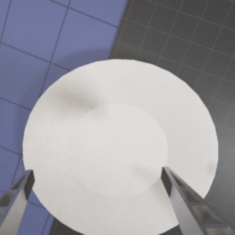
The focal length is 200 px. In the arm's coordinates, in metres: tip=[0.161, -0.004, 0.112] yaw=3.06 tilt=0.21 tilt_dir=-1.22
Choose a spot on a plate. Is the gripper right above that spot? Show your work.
Plate: at (117, 147)
Spot straight below the gripper: (103, 140)
Offset right in the picture ~ 0.012 m
Offset up in the picture ~ -0.006 m
Picture right, in the arm's axes = (cos(yaw), sin(yaw)) = (cos(3.06), sin(3.06)) = (-0.997, 0.082)
Picture up, in the arm's axes = (-sin(yaw), cos(yaw)) = (-0.082, -0.997)
Move = offset right * picture right + offset up * picture up = 0.012 * (-0.997, 0.082) + (-0.006) * (-0.082, -0.997) = (-0.011, 0.007) m
Target = tip + move = (0.161, -0.004) + (-0.011, 0.007) = (0.150, 0.003) m
Distance to move = sqrt((-0.011)**2 + 0.007**2) = 0.013 m
Lined up (within 0.02 m)? 0.013 < 0.02, so yes
